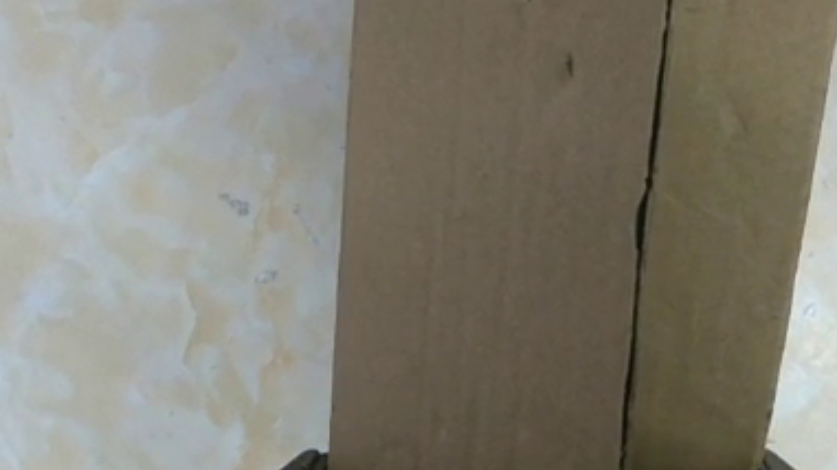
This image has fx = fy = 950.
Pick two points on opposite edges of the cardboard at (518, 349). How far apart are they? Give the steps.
Physical size ~ 5.8 cm
Opposite edges: (336, 339), (777, 364)
Size in the image = sqrt((777 - 336)**2 + (364 - 339)**2) = 442 px
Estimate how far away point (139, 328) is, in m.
0.320
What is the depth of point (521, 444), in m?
0.111
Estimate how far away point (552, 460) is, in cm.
11.0
